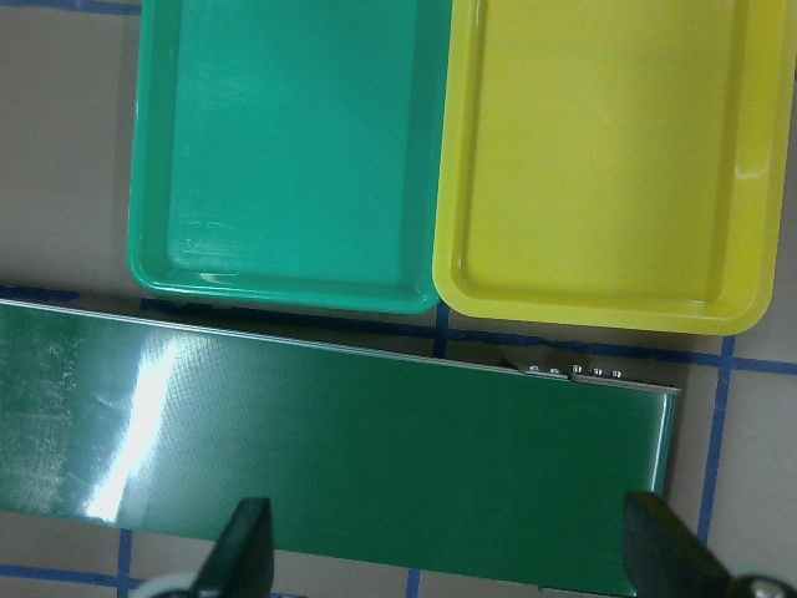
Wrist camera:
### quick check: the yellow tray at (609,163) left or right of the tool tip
Right for the yellow tray at (609,163).

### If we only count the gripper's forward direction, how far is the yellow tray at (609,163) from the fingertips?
0.325 meters or so.

